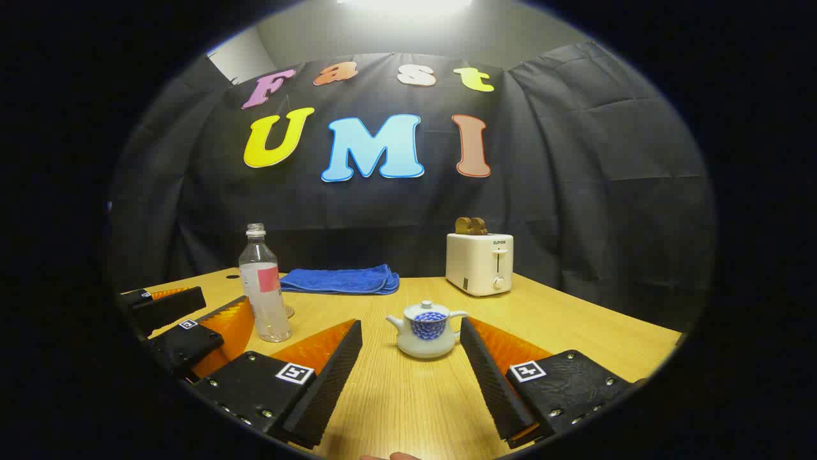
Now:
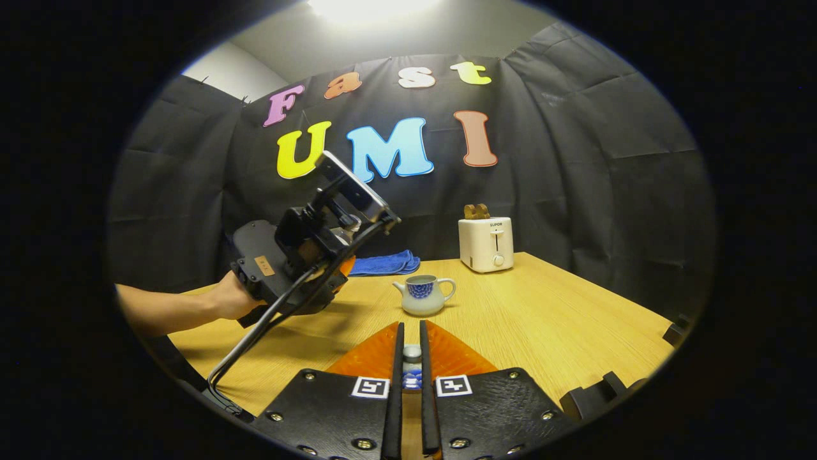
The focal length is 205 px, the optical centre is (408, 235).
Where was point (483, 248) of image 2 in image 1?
[482, 268]
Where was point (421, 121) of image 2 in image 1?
[416, 119]
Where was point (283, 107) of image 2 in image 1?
[268, 89]
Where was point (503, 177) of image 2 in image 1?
[495, 190]
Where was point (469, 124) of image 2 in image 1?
[466, 129]
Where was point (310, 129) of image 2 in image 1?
[290, 114]
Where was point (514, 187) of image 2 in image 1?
[505, 202]
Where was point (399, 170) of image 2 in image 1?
[384, 170]
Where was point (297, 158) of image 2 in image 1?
[268, 145]
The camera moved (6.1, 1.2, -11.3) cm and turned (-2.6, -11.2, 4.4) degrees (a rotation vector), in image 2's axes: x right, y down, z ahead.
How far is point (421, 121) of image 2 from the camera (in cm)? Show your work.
In image 1: (416, 119)
Lens distortion: too large to triangulate
Depth ≈ 75.7 cm
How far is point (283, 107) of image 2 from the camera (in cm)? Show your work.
In image 1: (268, 89)
Lens distortion: too large to triangulate
Depth ≈ 79.8 cm
